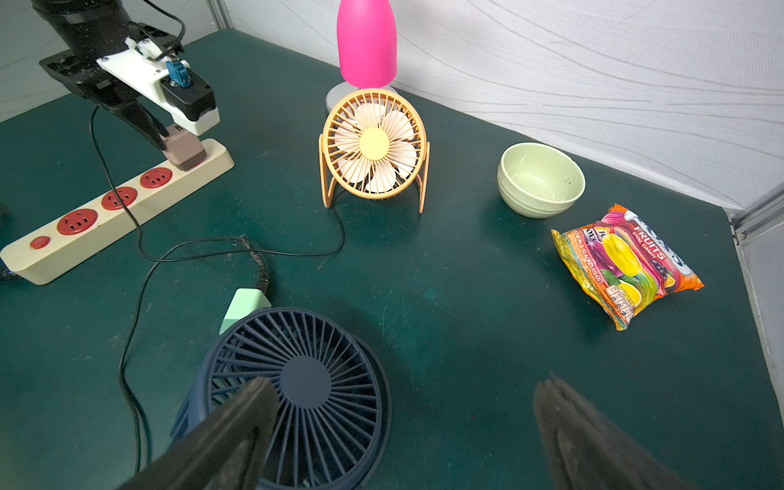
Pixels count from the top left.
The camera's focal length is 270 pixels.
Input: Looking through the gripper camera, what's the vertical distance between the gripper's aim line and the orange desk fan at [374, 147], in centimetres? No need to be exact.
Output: I'd say 3 cm up.
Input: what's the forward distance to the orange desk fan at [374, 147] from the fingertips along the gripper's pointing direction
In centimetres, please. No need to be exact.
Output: 31 cm from the fingertips.
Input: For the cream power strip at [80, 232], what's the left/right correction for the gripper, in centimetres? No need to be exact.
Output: I'd say 38 cm left.
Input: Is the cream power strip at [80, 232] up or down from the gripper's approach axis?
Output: The gripper should go down.
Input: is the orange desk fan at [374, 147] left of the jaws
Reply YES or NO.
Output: YES
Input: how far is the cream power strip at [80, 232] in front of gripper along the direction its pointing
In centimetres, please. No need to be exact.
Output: Around 23 cm to go.
